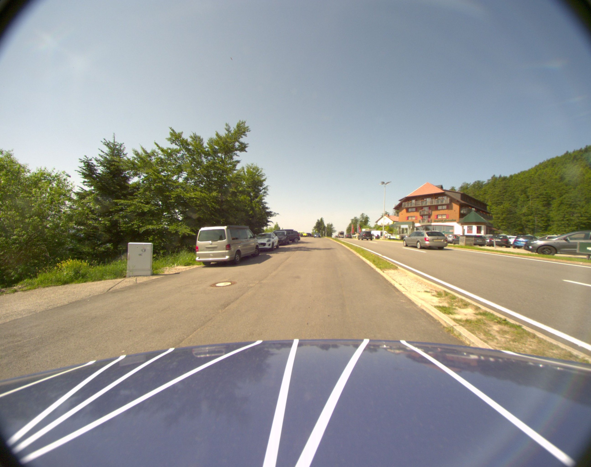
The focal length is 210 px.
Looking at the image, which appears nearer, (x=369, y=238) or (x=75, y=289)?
(x=75, y=289)

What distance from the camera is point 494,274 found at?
288 inches

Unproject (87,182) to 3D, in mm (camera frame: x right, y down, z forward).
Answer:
(-13766, -3513, 13647)

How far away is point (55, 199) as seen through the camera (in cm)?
959

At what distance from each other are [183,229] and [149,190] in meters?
3.10

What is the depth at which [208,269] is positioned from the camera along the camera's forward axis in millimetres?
10172

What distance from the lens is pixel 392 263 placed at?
33.1 feet

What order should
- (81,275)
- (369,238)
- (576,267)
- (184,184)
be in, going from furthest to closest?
(369,238) > (184,184) > (576,267) > (81,275)

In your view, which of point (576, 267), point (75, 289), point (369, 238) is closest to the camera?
point (75, 289)

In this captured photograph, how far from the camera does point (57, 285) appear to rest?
23.4ft

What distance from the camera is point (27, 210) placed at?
32.5ft

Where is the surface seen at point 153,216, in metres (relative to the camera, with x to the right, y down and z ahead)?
(-10.10, -1.36, 14.67)

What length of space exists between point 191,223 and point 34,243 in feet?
22.2

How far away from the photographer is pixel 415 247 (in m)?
18.8

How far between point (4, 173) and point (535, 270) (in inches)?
860

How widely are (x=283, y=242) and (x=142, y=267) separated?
15109 mm

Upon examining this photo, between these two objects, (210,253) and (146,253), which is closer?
(146,253)

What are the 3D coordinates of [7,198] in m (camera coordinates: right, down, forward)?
(-11.47, -1.50, 8.22)

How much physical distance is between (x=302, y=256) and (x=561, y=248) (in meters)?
15.1

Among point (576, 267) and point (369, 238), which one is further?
point (369, 238)

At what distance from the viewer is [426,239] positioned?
15.2m

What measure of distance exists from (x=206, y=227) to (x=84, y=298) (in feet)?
28.5

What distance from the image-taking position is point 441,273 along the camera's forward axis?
7.64m
